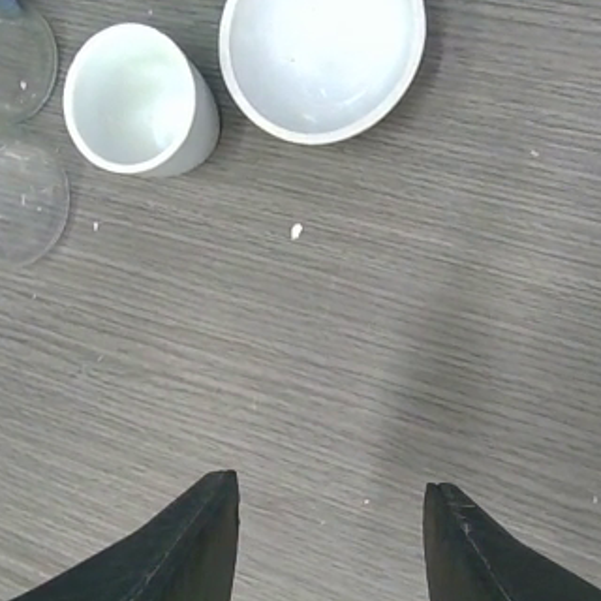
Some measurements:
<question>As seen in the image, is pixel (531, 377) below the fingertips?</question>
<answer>no</answer>
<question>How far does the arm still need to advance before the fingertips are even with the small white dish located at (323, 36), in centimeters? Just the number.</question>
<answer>16.0</answer>
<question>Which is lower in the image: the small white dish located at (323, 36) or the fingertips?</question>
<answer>the fingertips</answer>
